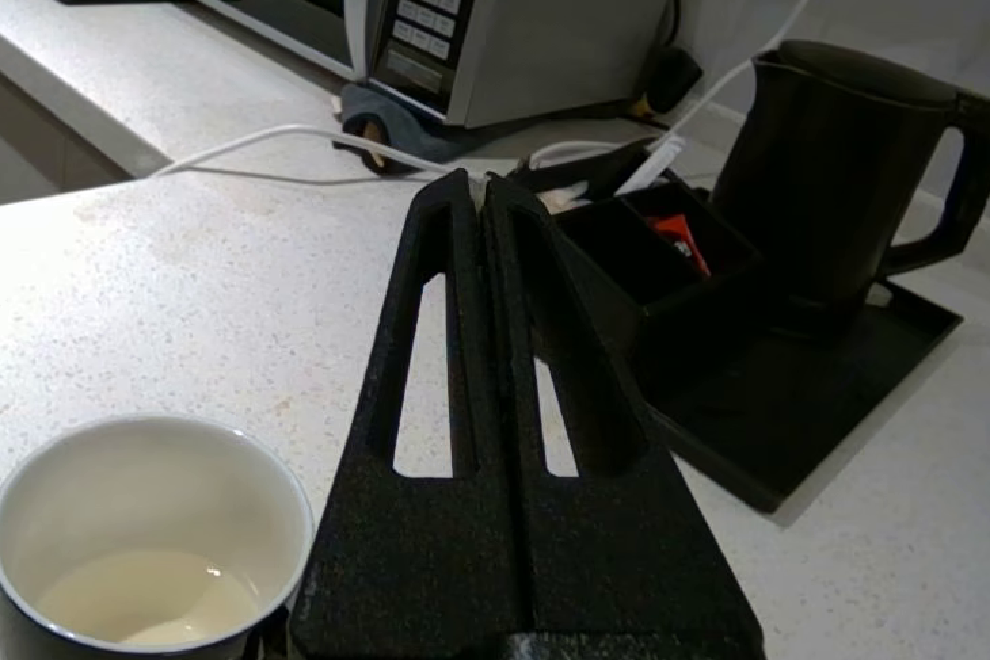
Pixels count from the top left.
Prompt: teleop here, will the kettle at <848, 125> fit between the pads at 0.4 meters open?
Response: Yep.

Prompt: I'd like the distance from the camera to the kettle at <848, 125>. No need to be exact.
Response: 0.57 meters.

